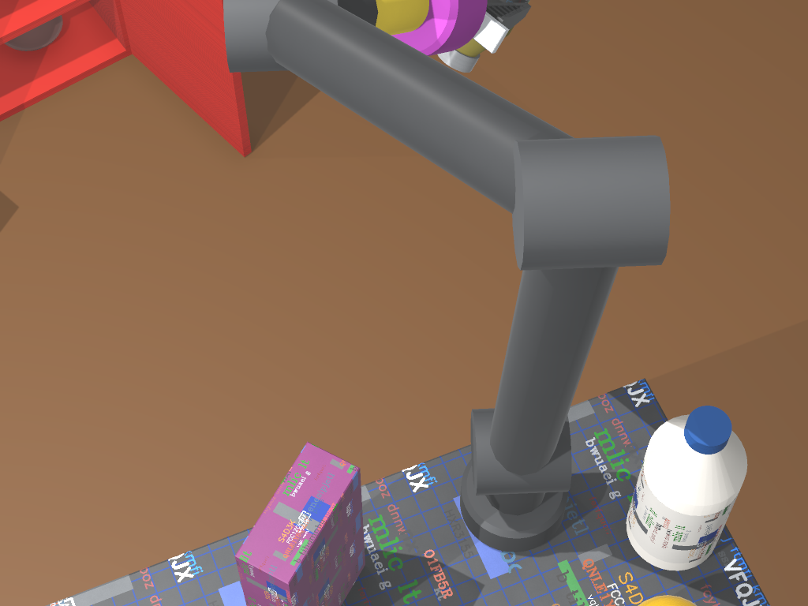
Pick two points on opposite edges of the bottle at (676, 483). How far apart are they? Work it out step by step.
Actual size ≈ 6.7 cm
Endpoints: (640, 471), (734, 502)
Size in pixels = √((734 − 640)² + (502 − 471)²) = 99 px
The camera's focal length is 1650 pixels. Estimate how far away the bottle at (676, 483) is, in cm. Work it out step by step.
Distance = focal length × actual size ÷ size in pixels = 1650 × 6.7 ÷ 99 = 111.7 cm
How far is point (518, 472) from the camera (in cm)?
114.2
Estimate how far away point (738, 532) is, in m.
2.139
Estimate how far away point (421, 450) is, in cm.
219.7
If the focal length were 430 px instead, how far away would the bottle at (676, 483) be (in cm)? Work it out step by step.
Distance = focal length × actual size ÷ size in pixels = 430 × 6.7 ÷ 99 = 29.1 cm
